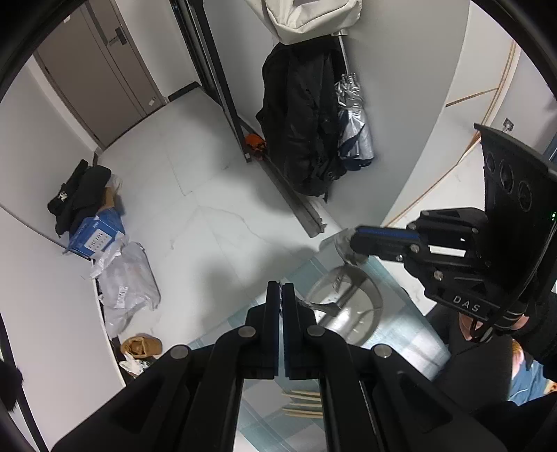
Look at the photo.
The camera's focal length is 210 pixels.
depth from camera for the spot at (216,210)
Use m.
Maybe 1.040m.

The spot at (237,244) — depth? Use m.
0.950m.

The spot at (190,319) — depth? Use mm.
The camera is 833mm from the spot at (190,319).

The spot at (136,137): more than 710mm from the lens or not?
Yes.

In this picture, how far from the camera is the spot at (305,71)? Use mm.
Roughly 309mm from the viewpoint.

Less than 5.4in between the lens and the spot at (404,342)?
No.

